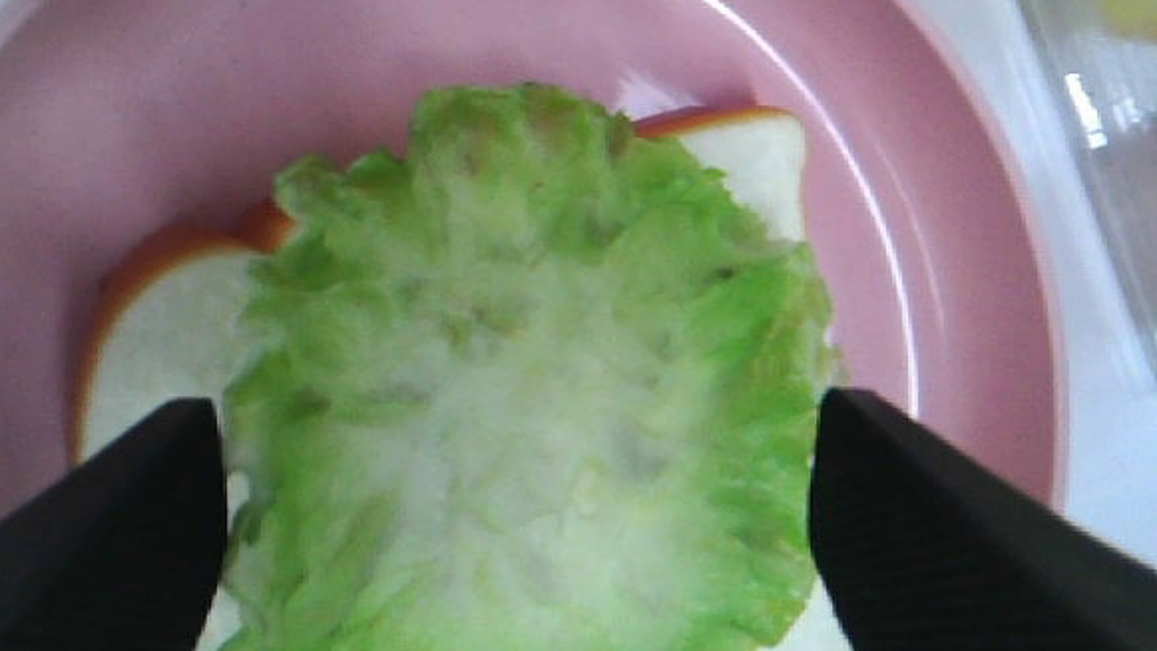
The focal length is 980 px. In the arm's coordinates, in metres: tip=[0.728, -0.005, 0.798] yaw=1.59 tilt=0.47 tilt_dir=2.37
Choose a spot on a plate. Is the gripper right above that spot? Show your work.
Plate: pixel (265, 14)
Where the gripper would land: (430, 394)
Error right in the image ~ -0.023 m
Error up in the image ~ 0.060 m
Image right, in the arm's axes = (cos(yaw), sin(yaw)) = (cos(1.59), sin(1.59)) = (-0.019, 1.000)
Image up, in the arm's axes = (-sin(yaw), cos(yaw)) = (-1.000, -0.019)
Move = error right * image right + error up * image up = -0.023 * (-0.019, 1.000) + 0.060 * (-1.000, -0.019) = (-0.060, -0.024) m
Target = tip + move = (0.728, -0.005) + (-0.060, -0.024) = (0.668, -0.029) m
Length of the move = sqrt((-0.060)**2 + (-0.024)**2) = 0.065 m
Lined up (within 0.02 m)? 0.065 >= 0.02, so no
